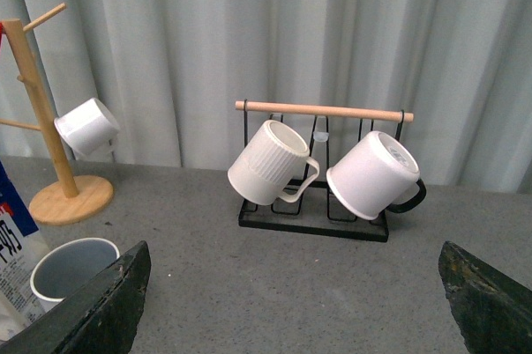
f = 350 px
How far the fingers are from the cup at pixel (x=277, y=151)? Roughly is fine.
36 centimetres
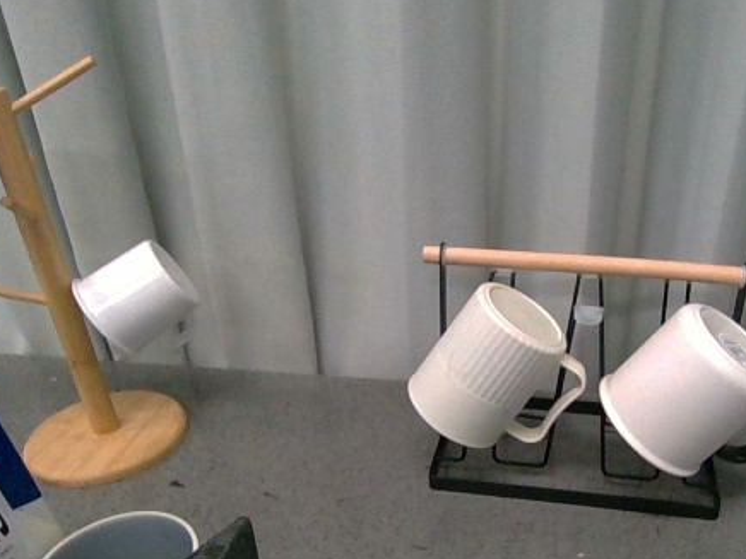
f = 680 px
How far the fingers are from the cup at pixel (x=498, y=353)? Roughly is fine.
36 centimetres
